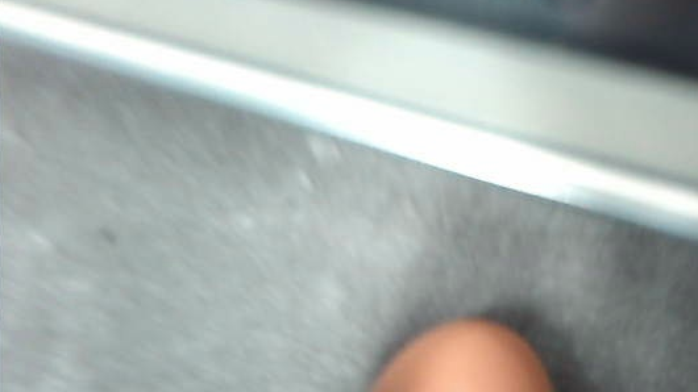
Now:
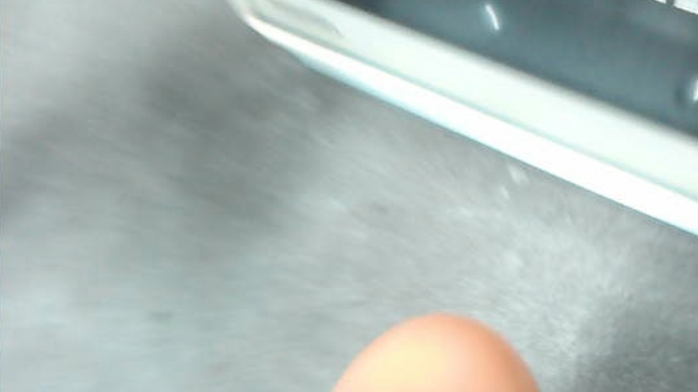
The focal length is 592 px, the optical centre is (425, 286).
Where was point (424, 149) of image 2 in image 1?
[170, 126]
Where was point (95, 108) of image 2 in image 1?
out of view
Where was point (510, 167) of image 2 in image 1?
[309, 139]
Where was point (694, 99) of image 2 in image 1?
out of view
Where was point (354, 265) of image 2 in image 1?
[72, 338]
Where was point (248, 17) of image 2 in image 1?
out of view
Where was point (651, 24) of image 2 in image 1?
out of view
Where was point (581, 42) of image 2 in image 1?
out of view
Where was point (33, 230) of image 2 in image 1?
out of view
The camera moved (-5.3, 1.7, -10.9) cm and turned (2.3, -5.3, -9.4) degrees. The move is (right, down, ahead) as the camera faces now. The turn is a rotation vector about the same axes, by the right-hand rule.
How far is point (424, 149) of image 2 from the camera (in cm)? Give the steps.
In image 1: (170, 126)
Lens distortion: small
Corrected for the turn = (170, 126) rotated by (-2.3, 5.3, 9.4) degrees = (261, 123)
Disparity in x = 261 − 424 = -163 px
Pixels from centre = 261 − 425 = -164 px
Depth = (focal length × move right − pixels from centre × move ahead) / disparity = (592 × (-5.3) − (-164) × (-10.9)) / (-163) = (-3137.6 − 1787.6) / (-163) = -4925.2 / (-163) = 30.2 cm
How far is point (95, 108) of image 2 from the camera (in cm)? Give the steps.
In image 1: out of view, so can't triangulate
Depth by eye ≈ 35.1 cm
